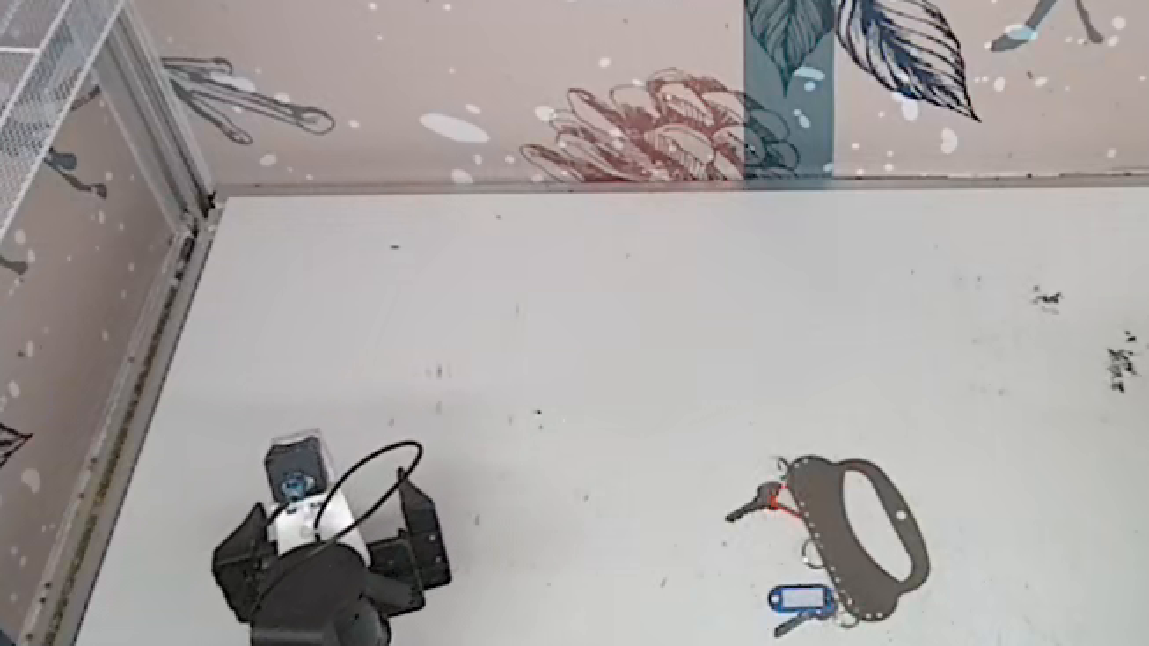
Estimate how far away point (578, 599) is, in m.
0.972
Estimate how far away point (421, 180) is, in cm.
130.2
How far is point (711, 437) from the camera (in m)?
1.058
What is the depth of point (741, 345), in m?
1.125
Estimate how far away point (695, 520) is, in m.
1.009
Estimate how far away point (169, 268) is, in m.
1.270
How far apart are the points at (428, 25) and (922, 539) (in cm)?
62.8
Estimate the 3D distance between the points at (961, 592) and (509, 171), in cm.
62.0
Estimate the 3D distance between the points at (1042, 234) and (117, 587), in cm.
85.5
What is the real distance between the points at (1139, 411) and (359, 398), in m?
0.664
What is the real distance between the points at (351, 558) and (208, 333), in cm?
53.0
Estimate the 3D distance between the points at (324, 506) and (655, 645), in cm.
30.3
